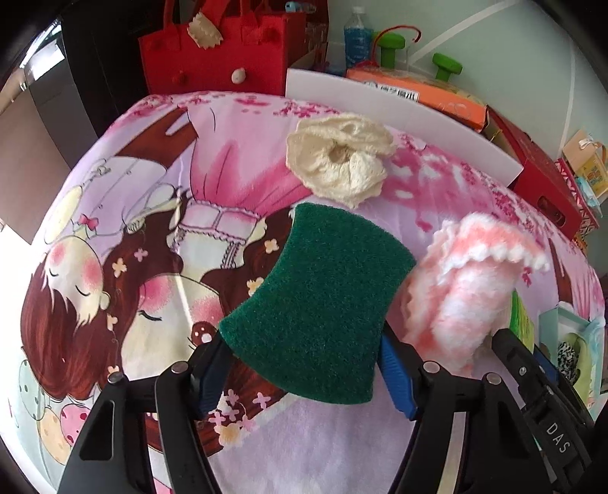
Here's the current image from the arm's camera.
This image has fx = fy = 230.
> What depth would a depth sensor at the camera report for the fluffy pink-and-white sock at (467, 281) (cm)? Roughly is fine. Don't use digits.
Nine centimetres
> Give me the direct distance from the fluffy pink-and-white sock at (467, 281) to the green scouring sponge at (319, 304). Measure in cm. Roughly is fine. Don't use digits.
Seven centimetres
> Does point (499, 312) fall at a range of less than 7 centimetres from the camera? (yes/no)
No
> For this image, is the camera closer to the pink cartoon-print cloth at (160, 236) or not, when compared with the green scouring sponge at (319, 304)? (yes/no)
No
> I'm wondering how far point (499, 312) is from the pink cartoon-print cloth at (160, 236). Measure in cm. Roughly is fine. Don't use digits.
Twenty-two centimetres
